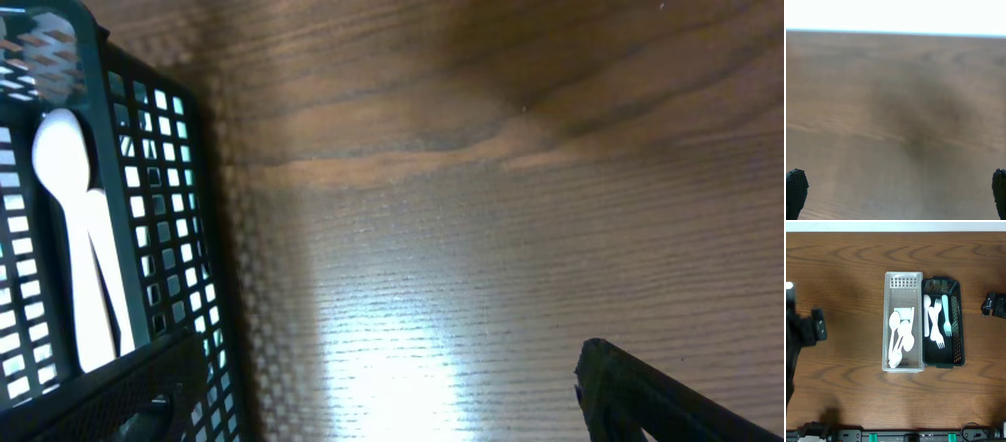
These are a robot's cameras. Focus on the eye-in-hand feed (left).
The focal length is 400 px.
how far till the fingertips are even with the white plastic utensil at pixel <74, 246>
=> Still 132 mm.
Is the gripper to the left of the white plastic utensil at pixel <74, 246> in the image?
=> no
